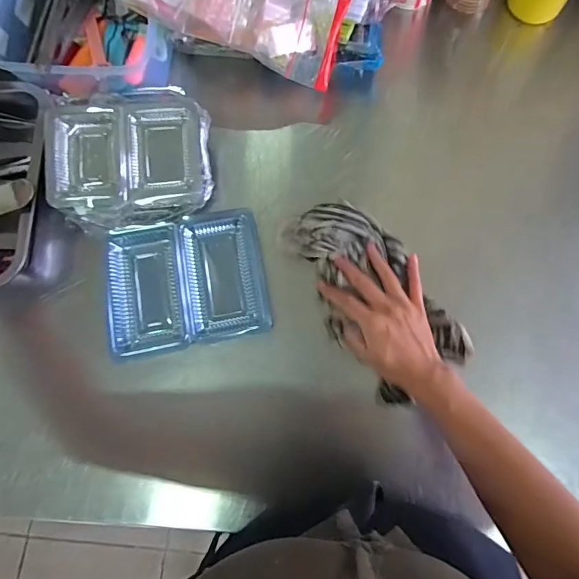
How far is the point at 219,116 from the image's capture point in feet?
2.110

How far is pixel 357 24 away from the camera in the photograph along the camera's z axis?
1.628 feet

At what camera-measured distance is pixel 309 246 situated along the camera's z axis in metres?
0.486

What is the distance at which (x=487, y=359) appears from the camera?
53.3 cm

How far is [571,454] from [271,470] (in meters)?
0.535

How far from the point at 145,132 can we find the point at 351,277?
303 mm

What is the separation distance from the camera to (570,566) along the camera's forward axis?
12.58 inches

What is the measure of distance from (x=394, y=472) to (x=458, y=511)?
0.252 ft

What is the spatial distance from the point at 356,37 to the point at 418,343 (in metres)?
0.399

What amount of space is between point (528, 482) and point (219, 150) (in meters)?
0.522

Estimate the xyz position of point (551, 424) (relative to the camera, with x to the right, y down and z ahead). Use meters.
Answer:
(0.321, 0.164, 0.485)

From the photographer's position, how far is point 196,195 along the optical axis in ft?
1.636

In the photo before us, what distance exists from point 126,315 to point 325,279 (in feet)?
0.785

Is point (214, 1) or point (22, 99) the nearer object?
point (214, 1)

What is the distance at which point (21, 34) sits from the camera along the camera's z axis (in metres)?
0.544

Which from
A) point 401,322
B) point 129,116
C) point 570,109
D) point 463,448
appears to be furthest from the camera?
point 570,109

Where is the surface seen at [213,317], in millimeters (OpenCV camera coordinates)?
(-86, 30, 500)

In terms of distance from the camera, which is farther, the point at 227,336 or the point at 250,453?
the point at 250,453

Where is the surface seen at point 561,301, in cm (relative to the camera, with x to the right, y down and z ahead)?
(34.2, 1.4, 48.3)

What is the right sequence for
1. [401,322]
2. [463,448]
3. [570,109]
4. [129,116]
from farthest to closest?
[570,109]
[129,116]
[401,322]
[463,448]

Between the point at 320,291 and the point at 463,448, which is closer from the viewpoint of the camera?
the point at 463,448

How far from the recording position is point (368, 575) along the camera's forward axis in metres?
0.247

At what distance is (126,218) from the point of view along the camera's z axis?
50.5 centimetres
